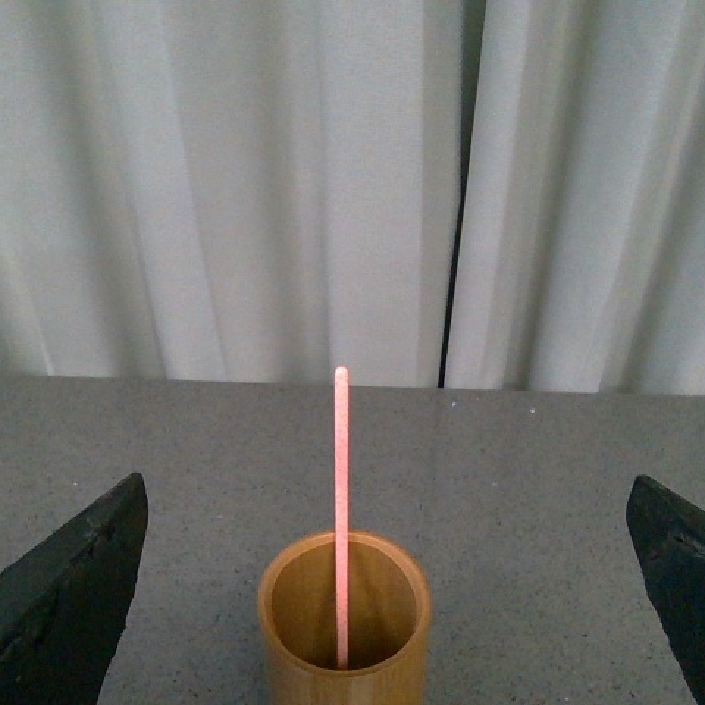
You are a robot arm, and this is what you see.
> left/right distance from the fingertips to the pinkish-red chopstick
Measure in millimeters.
left: 1
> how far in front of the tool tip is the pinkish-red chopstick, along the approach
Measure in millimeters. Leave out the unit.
173
